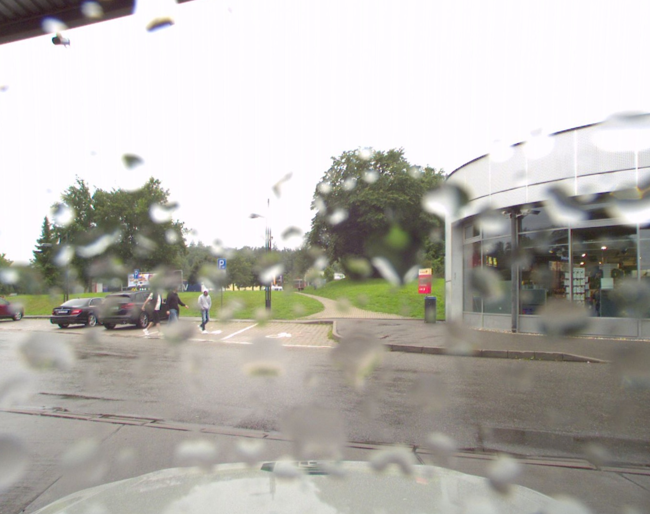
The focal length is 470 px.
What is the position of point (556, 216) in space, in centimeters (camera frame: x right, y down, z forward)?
(746, -126, 1584)

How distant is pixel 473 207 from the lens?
1559cm

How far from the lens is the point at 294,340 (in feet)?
46.1

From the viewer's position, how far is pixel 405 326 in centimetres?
1571

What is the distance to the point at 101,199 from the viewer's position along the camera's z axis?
49373mm

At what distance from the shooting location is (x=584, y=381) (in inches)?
304

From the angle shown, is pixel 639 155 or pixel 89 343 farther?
pixel 89 343

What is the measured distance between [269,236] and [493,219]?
1101 cm

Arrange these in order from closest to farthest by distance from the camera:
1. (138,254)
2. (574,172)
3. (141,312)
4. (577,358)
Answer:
(577,358)
(574,172)
(141,312)
(138,254)

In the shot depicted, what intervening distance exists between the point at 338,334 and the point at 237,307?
14892mm

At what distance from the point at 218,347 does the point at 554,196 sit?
32.6 ft

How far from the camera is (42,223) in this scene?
1810 inches

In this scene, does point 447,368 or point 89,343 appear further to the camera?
point 89,343

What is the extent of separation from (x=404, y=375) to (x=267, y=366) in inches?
106

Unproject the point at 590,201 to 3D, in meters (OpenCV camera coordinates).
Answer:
(6.96, -1.41, 12.97)

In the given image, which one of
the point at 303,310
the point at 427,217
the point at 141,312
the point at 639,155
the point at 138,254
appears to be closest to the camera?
the point at 639,155

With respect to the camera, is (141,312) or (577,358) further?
(141,312)

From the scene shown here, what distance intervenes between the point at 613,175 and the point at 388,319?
30.3 feet

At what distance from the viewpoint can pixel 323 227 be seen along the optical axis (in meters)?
44.2

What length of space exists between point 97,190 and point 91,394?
47571 mm

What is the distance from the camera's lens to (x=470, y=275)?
17.1 m

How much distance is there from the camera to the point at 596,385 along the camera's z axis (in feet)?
24.0

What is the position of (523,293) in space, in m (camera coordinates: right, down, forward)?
(5.97, 1.14, 14.64)
